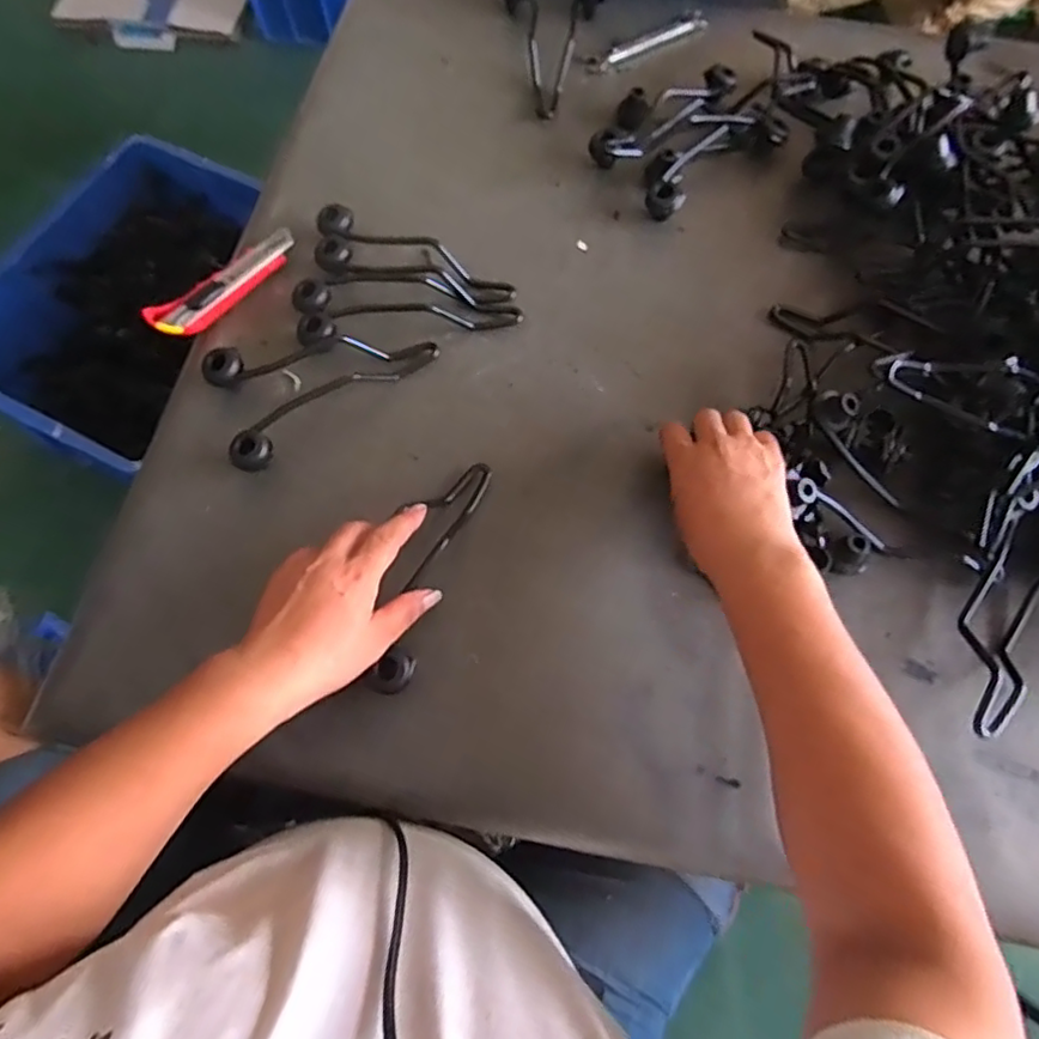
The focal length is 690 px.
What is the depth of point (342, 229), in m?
0.65
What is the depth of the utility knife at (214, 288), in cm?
65.3
